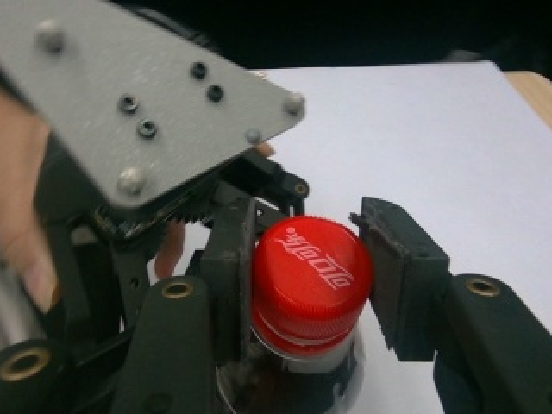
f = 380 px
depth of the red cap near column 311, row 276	0.082 meters.
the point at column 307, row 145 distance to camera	0.409 meters.
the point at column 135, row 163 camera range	0.088 meters.
